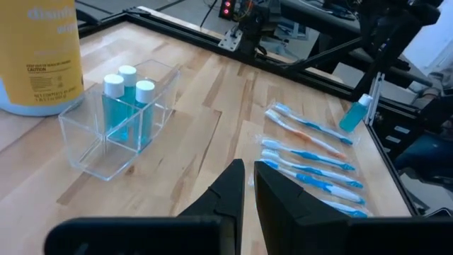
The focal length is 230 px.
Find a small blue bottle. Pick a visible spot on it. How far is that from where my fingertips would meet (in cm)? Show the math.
Where the fingertips would meet: at (250, 169), depth: about 11.0 cm
Small blue bottle: at (356, 113), depth: about 52.3 cm
Forward = object depth - fingertip depth = 52.3 - 11.0 = 41.3 cm
Right of the fingertips: about 28.3 cm
Down from the fingertips: about -5.6 cm
Straight-line distance = sqrt(forward^2 + right^2 + down^2) = sqrt(41.3^2 + 28.3^2 + (-5.6)^2) = 50.4 cm
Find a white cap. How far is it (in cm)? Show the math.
Location: (114, 81)
Edges: (114, 74), (114, 97)
Apparent size = 97 - 74 = 23 px
Real size: about 2.9 cm
Depth = focal length * real size / apparent size = 230 * 2.9 / 23 = 29.0 cm
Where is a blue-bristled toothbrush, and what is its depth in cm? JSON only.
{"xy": [271, 144], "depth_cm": 42.3}
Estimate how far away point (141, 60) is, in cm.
53.1
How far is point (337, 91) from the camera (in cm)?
68.2
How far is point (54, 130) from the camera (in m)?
0.318
